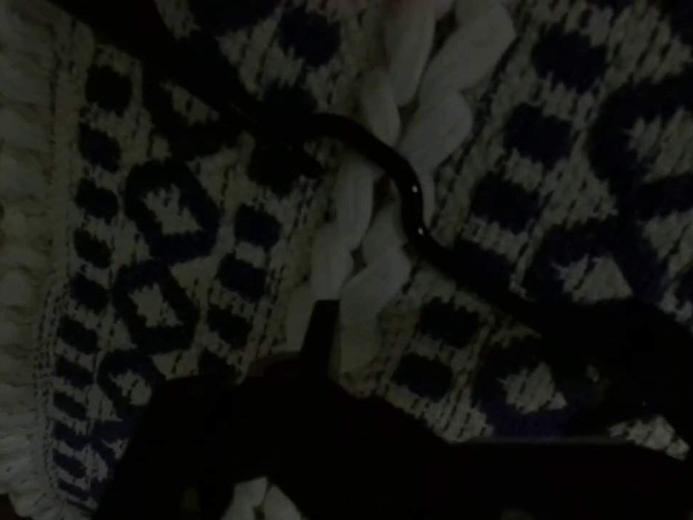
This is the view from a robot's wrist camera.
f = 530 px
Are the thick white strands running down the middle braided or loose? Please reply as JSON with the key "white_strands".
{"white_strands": "braided"}
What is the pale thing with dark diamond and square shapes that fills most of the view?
It is a woven or knitted textile with a geometric pattern.
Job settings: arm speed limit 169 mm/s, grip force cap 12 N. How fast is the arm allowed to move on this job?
The arm may move at up to 169 mm/s.
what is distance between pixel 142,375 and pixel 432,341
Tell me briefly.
That's roughly 5.1 in.
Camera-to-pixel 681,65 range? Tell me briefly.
Roughly 5.2 in from the viewpoint.
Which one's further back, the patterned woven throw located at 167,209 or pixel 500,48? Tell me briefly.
That's the patterned woven throw located at 167,209.
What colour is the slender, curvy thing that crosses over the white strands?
It is black.
